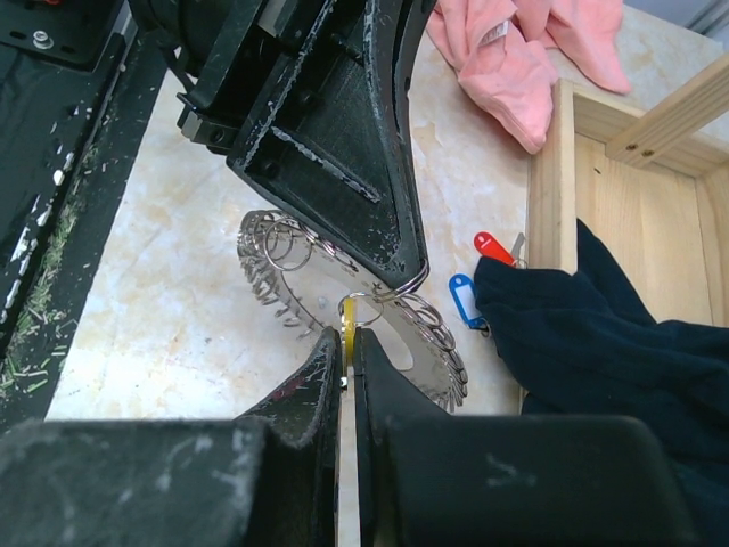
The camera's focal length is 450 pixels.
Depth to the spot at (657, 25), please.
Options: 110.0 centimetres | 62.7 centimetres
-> 62.7 centimetres
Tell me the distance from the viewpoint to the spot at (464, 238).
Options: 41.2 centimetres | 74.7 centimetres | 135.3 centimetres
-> 41.2 centimetres
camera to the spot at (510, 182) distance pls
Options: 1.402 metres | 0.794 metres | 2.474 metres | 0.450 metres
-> 0.450 metres
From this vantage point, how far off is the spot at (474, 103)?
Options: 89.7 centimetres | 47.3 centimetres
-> 47.3 centimetres
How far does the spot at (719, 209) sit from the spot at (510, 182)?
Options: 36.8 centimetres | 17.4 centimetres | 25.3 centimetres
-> 25.3 centimetres
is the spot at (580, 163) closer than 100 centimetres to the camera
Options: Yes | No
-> Yes
